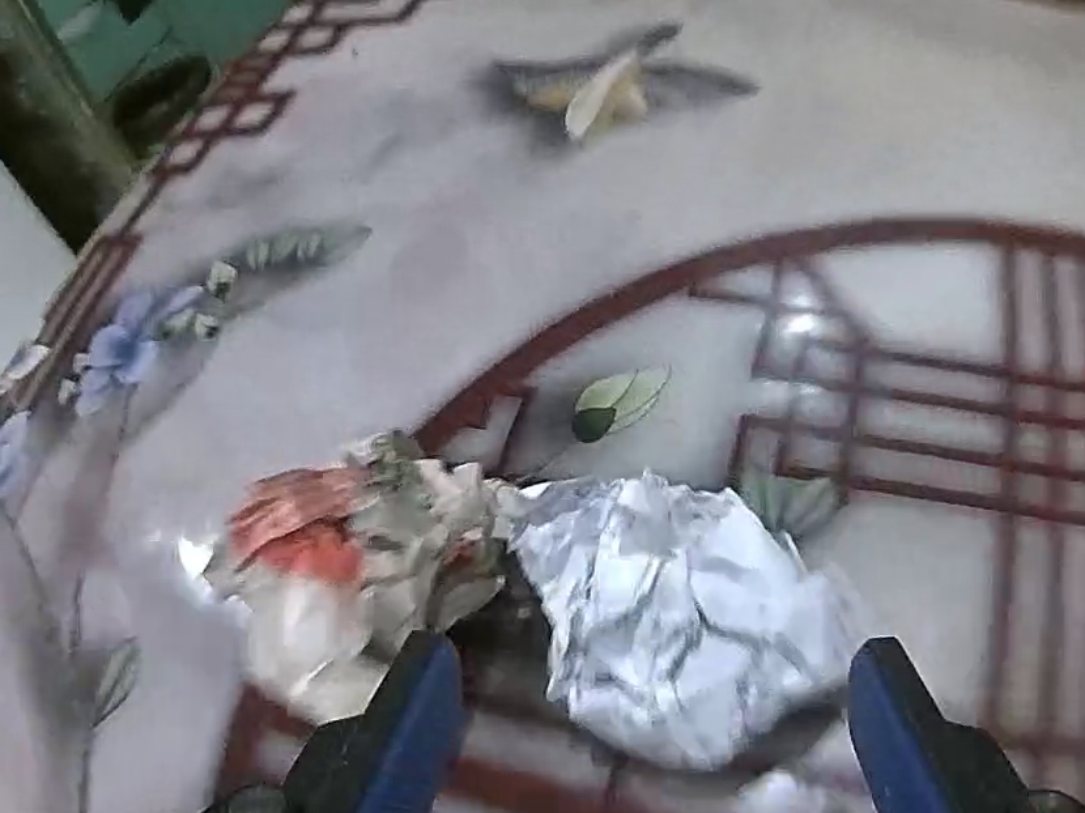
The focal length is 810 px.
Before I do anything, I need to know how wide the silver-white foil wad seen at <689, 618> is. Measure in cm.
5.8
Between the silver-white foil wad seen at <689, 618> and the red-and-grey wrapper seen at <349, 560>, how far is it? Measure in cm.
7.2
